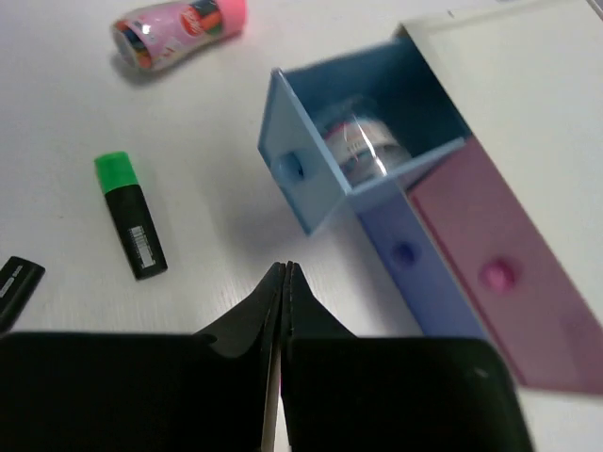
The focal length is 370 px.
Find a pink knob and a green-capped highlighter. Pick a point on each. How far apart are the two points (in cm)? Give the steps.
Pink knob: at (497, 275), depth ≈ 20.9 cm
Green-capped highlighter: at (122, 192), depth ≈ 28.6 cm
Difference across the image ≈ 25.7 cm
Depth difference = 28.6 - 20.9 = 7.7 cm
Distance = sqrt(difference across the image^2 + depth difference^2) = sqrt(25.7^2 + 7.7^2) = 26.8 cm
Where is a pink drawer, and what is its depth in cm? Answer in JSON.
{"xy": [534, 314], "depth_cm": 20.4}
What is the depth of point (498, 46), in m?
0.223
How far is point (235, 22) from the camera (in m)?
0.358
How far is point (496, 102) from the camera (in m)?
0.206
